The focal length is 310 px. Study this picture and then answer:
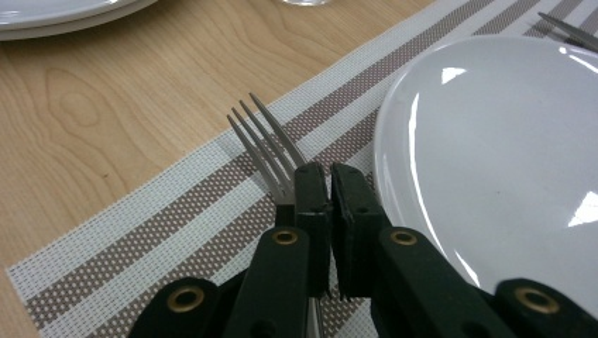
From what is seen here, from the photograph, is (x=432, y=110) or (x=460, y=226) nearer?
(x=460, y=226)

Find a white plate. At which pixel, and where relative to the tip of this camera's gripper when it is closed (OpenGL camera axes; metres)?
(494, 141), offset (0.091, 0.020, -0.043)

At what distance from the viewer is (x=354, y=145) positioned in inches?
5.85

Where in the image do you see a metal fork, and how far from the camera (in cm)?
(282, 140), 14.4 cm

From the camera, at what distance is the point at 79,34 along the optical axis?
16.5 centimetres

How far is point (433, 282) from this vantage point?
5.5 centimetres

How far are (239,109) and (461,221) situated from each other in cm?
11.4

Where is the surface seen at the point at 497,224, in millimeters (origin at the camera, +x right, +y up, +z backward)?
(87, -24, -132)

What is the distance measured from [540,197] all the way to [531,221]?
0.62 inches

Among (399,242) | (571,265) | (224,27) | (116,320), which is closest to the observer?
(399,242)

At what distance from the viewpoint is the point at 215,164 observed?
0.135 m

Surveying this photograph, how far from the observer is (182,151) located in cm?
13.7

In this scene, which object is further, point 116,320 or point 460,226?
point 460,226

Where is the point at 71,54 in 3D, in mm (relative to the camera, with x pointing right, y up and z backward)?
(-118, 59, -158)

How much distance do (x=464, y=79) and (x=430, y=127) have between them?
42 millimetres

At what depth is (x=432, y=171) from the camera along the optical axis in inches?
5.54

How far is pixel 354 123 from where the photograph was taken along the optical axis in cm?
15.6

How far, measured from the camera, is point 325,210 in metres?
0.076
